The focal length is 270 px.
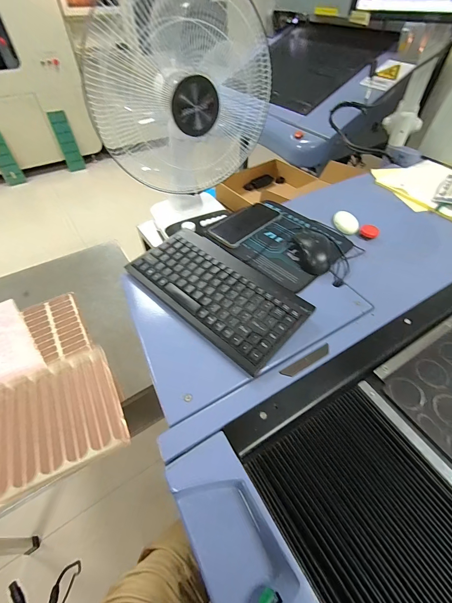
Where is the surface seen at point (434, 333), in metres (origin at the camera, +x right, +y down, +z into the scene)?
(0.316, 0.048, 0.415)

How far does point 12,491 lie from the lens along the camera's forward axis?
42.8 cm

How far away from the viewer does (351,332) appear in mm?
416

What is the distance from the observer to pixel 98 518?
1.074 metres

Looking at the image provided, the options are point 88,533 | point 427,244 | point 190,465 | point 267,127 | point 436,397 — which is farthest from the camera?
point 267,127

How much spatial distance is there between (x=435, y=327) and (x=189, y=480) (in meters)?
0.412

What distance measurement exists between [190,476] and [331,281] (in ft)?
1.211

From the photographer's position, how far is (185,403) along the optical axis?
341 mm

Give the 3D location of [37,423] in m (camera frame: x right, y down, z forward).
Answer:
(-0.351, 0.227, 0.509)

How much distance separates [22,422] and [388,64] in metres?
2.068

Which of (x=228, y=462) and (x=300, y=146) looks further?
(x=300, y=146)

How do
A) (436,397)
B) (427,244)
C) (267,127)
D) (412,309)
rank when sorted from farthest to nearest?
(267,127)
(427,244)
(412,309)
(436,397)

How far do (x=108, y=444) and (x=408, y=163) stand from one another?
1009 millimetres

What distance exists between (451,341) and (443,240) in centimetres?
27.9

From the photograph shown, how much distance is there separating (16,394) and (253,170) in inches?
47.56

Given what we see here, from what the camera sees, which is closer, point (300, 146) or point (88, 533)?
point (88, 533)

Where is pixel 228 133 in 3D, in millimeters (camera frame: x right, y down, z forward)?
(7, -519, 848)

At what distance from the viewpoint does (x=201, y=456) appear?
0.307 meters

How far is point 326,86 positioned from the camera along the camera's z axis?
1.886m

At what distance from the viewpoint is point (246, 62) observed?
2.341 feet

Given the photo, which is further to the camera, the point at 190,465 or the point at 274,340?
the point at 274,340

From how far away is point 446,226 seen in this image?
607 millimetres

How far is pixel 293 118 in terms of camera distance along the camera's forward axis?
1371 mm
